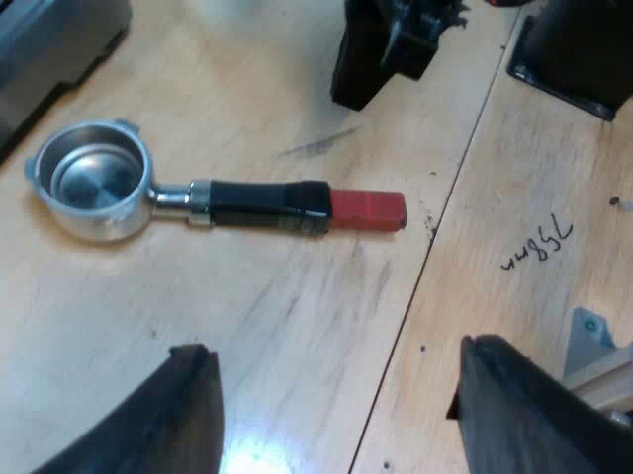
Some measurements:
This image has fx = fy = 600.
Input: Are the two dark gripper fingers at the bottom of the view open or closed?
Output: Open, spread wide apart
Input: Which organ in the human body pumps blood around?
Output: The heart
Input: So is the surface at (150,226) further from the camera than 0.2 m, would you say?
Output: Yes
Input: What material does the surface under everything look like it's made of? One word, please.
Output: Wood
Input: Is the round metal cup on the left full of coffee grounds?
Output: No, the metal cup looks empty.
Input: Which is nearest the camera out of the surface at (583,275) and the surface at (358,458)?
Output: surface at (358,458)
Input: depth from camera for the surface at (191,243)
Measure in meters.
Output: 0.350
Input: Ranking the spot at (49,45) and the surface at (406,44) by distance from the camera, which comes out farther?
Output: spot at (49,45)
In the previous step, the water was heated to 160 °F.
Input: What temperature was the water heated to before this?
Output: The water was heated to 160 °F.
